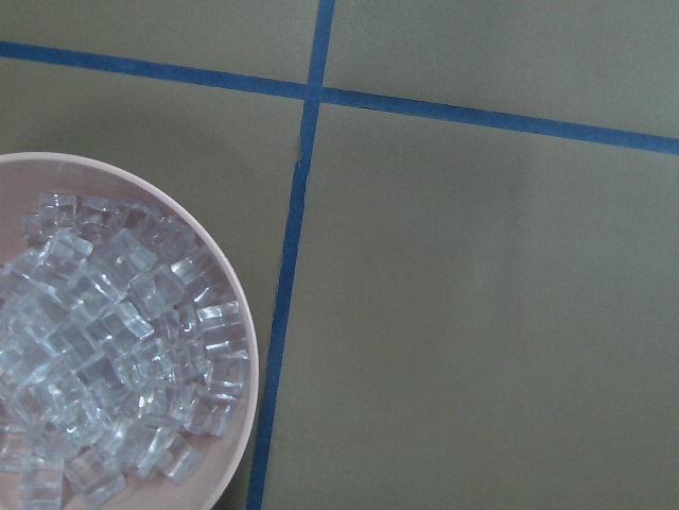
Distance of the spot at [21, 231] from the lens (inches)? 11.0 inches
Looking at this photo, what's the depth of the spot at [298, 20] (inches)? 12.4 inches
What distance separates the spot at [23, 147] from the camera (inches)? 12.5 inches
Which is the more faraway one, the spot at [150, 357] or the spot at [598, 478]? the spot at [598, 478]
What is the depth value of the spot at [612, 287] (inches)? 12.7 inches
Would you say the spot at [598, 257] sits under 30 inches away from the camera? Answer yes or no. yes
